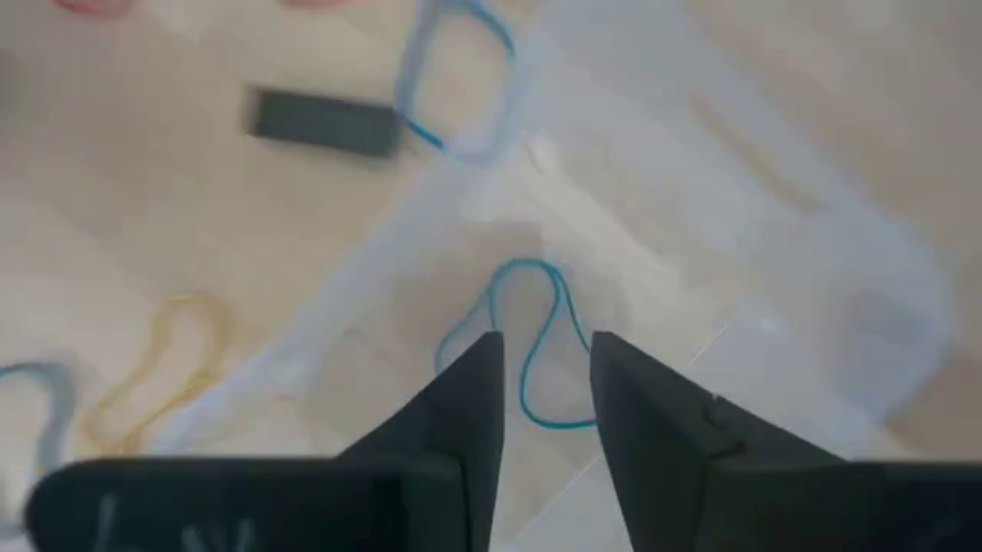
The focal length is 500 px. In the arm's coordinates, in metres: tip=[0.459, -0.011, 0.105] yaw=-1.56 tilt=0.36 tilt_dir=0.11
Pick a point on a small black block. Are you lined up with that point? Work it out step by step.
Small black block: pixel (327, 124)
Spot straight below the gripper: (522, 317)
Error right in the picture ≈ -0.082 m
Error up in the picture ≈ 0.082 m
Picture right, in the arm's axes = (cos(yaw), sin(yaw)) = (cos(-1.56), sin(-1.56)) = (0.011, -1.000)
Picture up, in the arm's axes = (-sin(yaw), cos(yaw)) = (1.000, 0.011)
Move = error right × picture right + error up × picture up = -0.082 × (0.011, -1.000) + 0.082 × (1.000, 0.011) = (0.081, 0.083) m
Goal = tip + move = (0.459, -0.011) + (0.081, 0.083) = (0.540, 0.072) m
Length of the move = √(0.081² + 0.083²) = 0.116 m
Lined up (within 0.02 m)? 0.116 ≥ 0.02, so no
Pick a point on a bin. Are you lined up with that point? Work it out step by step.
Bin: pixel (737, 307)
Spot straight below the gripper: (522, 317)
Error right in the picture ≈ 0.093 m
Error up in the picture ≈ 0.004 m
Picture right, in the arm's axes = (cos(yaw), sin(yaw)) = (cos(-1.56), sin(-1.56)) = (0.011, -1.000)
Picture up, in the arm's axes = (-sin(yaw), cos(yaw)) = (1.000, 0.011)
Move = error right × picture right + error up × picture up = 0.093 × (0.011, -1.000) + 0.004 × (1.000, 0.011) = (0.005, -0.093) m
Goal = tip + move = (0.459, -0.011) + (0.005, -0.093) = (0.464, -0.104) m
Length of the move = √(0.005² + (-0.093)²) = 0.093 m
Lined up (within 0.02 m)? 0.093 ≥ 0.02, so no
